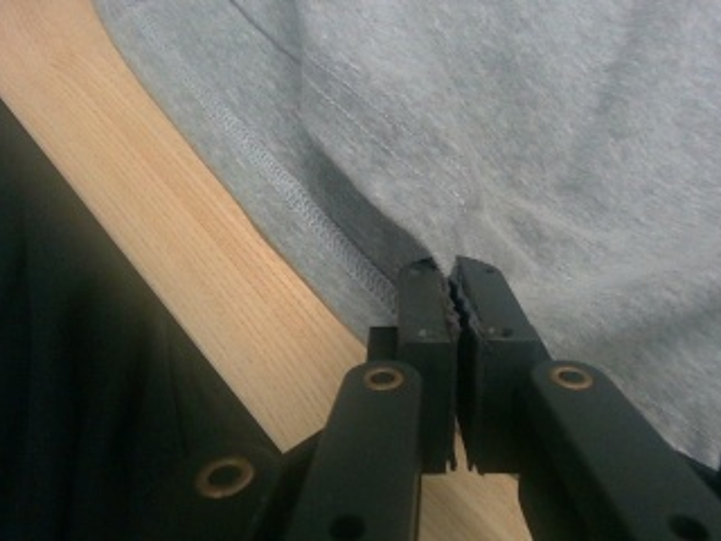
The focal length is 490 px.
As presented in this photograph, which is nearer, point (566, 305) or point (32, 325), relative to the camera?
point (566, 305)

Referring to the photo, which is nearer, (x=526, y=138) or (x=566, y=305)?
(x=566, y=305)

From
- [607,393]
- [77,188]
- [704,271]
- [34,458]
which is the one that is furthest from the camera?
[77,188]

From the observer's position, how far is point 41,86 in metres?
0.196

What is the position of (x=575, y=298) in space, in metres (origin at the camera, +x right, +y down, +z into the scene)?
(0.059, 0.008, 0.129)

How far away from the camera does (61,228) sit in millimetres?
177

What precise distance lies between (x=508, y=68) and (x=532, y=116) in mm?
21

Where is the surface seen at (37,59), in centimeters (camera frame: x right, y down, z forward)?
(-12.5, -8.2, 20.1)

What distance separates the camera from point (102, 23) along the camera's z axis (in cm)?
20.4

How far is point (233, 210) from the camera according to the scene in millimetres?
169

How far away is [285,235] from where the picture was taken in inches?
6.40

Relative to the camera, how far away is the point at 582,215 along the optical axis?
5.94 inches

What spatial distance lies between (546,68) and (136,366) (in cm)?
17.2

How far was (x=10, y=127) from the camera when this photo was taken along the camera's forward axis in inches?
7.58

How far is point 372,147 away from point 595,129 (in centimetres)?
7.6

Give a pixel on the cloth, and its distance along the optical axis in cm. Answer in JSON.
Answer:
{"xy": [602, 170], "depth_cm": 15.6}

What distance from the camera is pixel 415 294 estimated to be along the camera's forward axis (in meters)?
0.099
